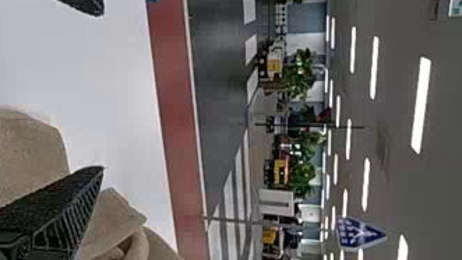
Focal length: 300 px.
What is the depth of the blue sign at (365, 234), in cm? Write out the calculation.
Actual size ≈ 49.6 cm
Edge pixels: (337, 234), (385, 234)
Size in the image = 385 - 337 = 48 px
Depth = focal length · actual size / size in the image = 300 · 49.6 / 48 = 310.0 cm
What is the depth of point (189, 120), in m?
3.22
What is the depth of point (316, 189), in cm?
1070.1
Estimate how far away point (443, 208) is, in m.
3.32
